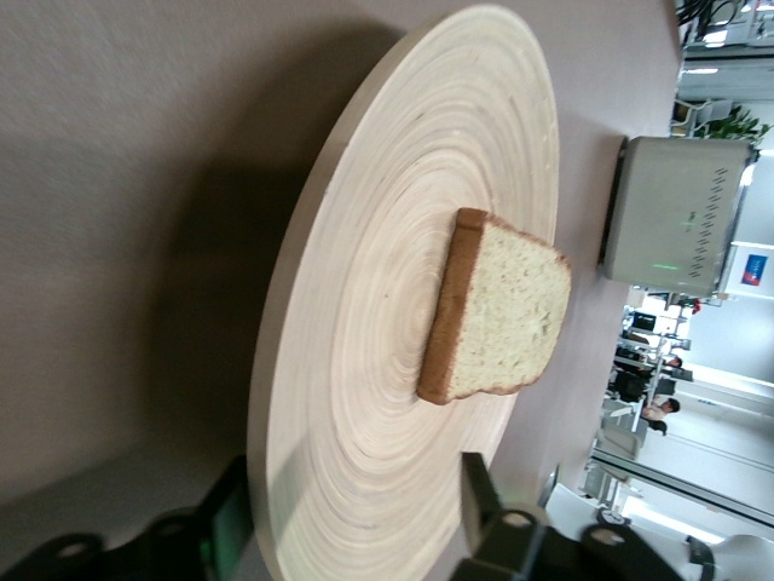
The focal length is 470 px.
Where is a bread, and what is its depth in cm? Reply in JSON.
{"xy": [502, 309], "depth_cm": 30.7}
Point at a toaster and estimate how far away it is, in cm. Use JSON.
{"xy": [673, 218], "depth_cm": 72.8}
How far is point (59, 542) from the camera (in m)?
0.102
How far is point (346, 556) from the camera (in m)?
0.201
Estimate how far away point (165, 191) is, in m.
0.139
